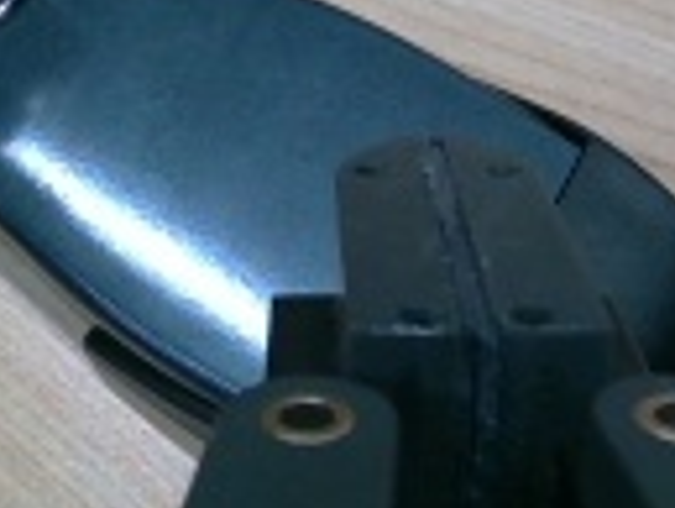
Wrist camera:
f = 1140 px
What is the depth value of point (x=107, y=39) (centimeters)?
13.8 centimeters
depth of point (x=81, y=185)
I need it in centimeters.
12.9 centimeters
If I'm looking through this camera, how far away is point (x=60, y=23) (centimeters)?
14.0 centimeters
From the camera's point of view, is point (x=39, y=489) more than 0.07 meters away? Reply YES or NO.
YES
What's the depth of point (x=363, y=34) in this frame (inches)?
5.2 inches
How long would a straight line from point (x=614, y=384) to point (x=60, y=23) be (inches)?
3.6 inches
